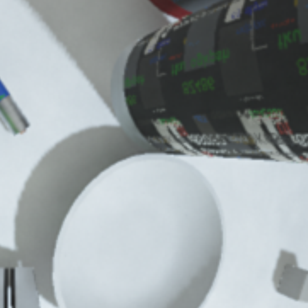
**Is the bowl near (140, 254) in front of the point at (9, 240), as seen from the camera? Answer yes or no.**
No.

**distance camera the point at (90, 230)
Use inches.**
7.6 in.

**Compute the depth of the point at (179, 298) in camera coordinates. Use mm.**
217 mm.

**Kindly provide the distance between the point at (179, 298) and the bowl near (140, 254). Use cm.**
3.9 cm.

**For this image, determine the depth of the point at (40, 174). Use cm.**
18.2 cm.

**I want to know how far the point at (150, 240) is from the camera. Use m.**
0.215 m.

